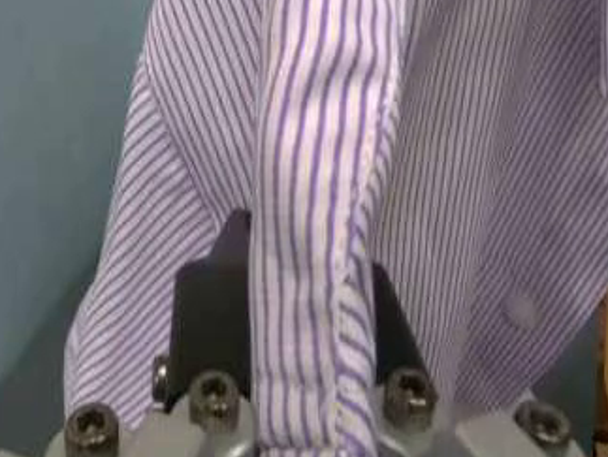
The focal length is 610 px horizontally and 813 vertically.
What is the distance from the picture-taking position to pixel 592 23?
19.8 cm

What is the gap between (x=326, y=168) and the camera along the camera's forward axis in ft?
0.356

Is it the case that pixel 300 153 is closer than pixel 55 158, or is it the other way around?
pixel 300 153

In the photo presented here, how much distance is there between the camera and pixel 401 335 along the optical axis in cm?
11.5

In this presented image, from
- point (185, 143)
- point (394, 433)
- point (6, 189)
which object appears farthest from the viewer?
point (6, 189)

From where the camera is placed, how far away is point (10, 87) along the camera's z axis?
0.617m

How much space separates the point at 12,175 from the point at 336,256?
0.621 metres

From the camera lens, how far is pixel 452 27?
0.605 ft

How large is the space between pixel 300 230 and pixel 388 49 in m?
0.030

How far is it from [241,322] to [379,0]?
5.0 cm

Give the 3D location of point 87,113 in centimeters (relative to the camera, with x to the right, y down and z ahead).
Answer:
(-27.3, -10.9, 74.4)

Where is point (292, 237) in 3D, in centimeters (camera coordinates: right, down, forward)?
(-0.2, 0.1, 10.7)

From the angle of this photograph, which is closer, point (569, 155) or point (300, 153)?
point (300, 153)

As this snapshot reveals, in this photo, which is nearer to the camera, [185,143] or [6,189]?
[185,143]

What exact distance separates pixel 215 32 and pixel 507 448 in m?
0.101

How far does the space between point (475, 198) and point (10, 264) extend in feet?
1.936

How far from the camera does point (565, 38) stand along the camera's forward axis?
19.9cm

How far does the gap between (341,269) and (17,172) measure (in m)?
0.628

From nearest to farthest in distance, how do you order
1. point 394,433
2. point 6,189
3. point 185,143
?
point 394,433, point 185,143, point 6,189

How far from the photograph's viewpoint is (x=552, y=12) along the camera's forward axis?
19.7 centimetres

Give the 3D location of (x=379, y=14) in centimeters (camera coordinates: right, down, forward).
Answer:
(1.3, -2.9, 11.5)

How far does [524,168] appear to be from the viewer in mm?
205

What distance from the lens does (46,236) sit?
2.292ft
